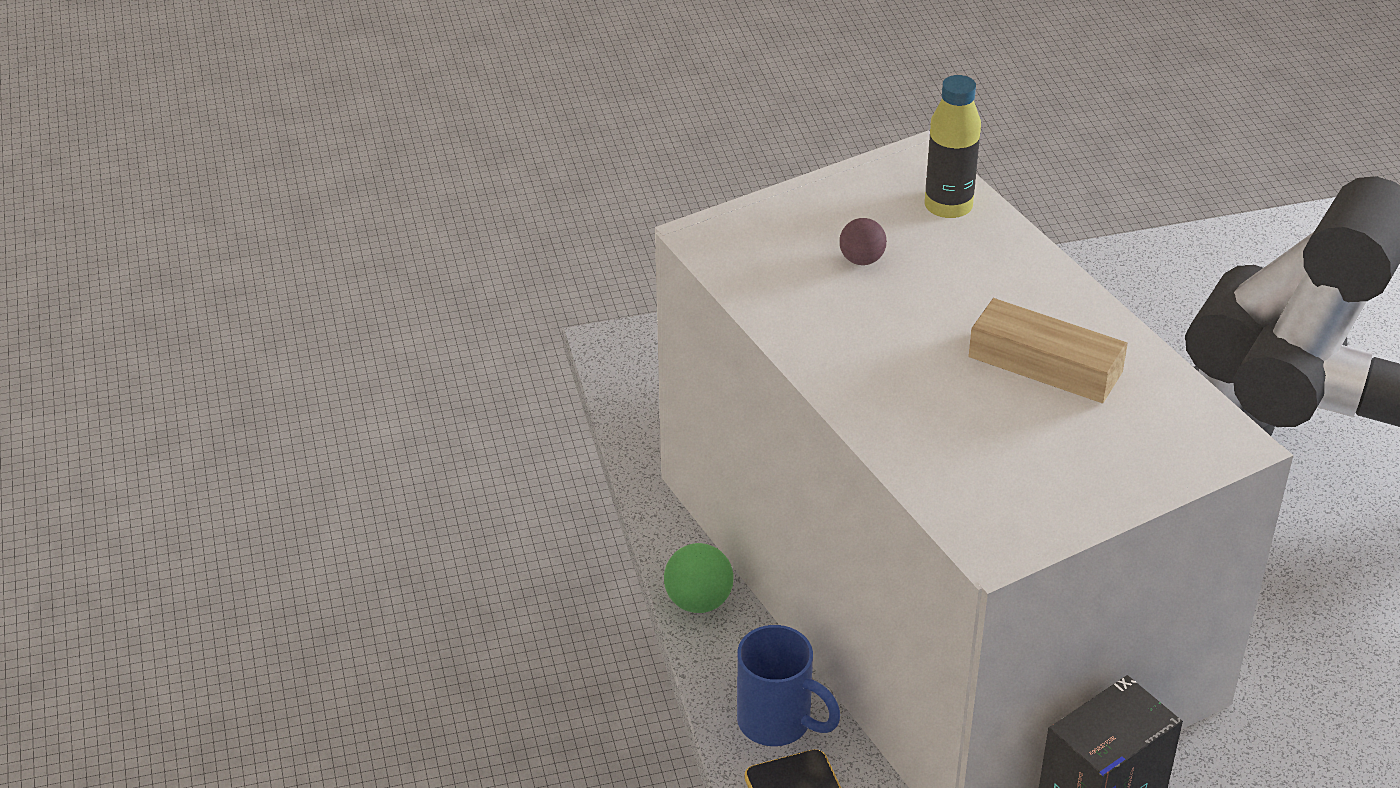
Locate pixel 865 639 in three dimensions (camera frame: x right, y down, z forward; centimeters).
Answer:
(14.5, 21.5, 189.3)

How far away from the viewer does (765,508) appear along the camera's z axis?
199.3cm

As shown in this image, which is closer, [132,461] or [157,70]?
[132,461]

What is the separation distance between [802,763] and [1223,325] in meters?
0.618

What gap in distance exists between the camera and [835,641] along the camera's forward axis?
76.96 inches

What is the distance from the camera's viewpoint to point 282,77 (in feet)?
13.514

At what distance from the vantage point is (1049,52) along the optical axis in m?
4.166

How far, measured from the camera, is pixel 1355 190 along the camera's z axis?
6.712ft

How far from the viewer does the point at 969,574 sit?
1679 mm

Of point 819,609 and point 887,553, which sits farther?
point 819,609

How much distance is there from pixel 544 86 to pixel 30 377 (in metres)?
1.135

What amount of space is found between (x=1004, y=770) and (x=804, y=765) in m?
0.187

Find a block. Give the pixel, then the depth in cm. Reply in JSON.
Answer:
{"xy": [1048, 350], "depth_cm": 182.1}

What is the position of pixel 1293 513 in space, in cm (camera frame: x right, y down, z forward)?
(59.5, 12.0, 216.9)

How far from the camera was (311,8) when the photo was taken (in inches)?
169.24

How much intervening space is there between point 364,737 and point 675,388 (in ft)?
3.486

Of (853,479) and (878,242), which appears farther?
(878,242)

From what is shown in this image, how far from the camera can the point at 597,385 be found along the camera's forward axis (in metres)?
2.318

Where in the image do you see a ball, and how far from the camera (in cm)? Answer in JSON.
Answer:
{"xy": [863, 241], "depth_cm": 193.2}
